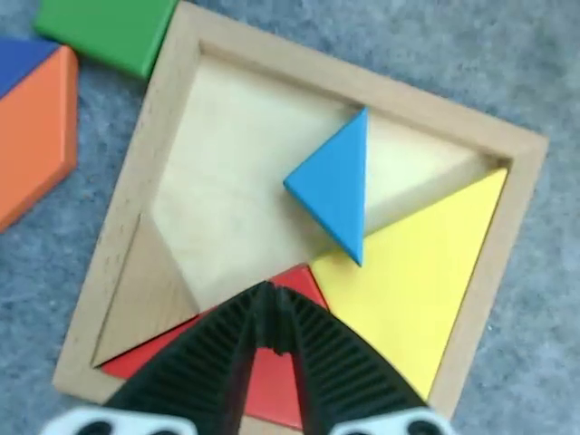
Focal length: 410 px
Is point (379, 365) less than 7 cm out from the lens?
nope
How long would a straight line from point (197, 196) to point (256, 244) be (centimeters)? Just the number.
2.4
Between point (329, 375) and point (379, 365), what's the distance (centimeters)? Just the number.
1.1
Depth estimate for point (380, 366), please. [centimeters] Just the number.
8.9
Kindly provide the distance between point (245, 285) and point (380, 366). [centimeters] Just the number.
5.4
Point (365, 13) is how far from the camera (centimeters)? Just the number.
13.1
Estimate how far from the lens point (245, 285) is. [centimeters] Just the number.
12.8
